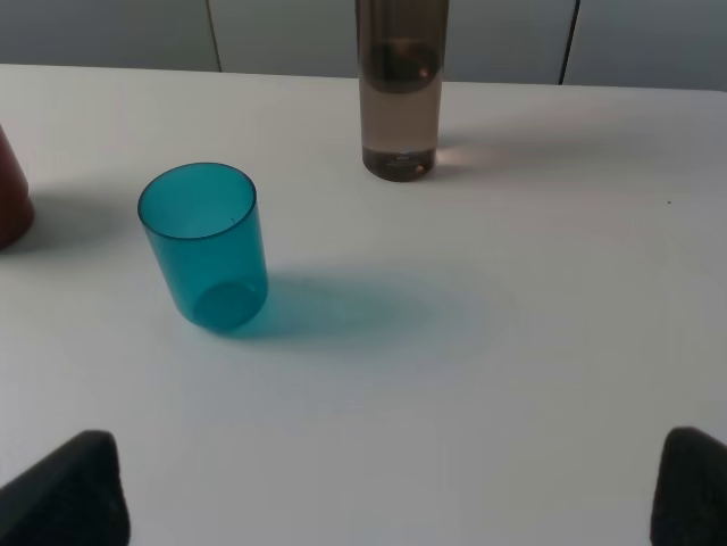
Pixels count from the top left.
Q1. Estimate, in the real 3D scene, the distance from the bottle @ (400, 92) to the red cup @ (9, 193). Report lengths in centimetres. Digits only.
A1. 29.2

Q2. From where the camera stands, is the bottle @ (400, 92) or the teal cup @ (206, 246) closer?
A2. teal cup

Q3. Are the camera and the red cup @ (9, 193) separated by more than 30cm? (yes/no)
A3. Yes.

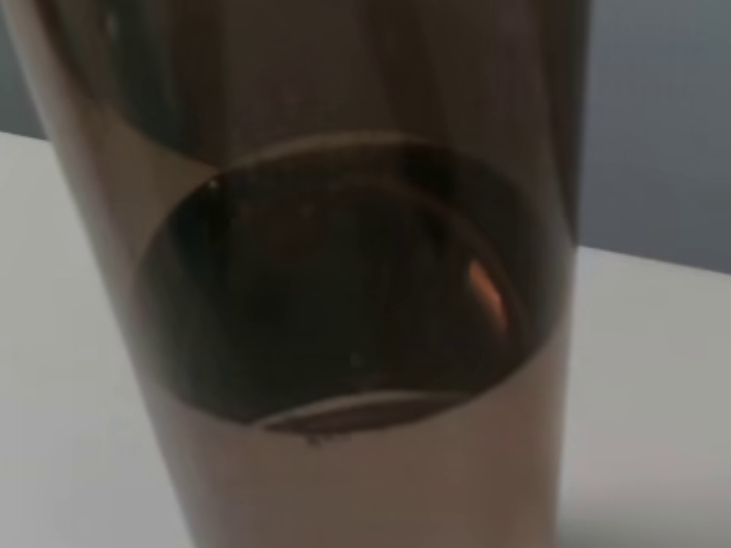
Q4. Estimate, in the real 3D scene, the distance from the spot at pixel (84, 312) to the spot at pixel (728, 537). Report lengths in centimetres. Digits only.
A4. 18.1

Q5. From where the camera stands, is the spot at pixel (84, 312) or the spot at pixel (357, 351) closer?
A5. spot at pixel (357, 351)

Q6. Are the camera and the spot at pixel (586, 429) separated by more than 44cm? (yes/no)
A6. No.

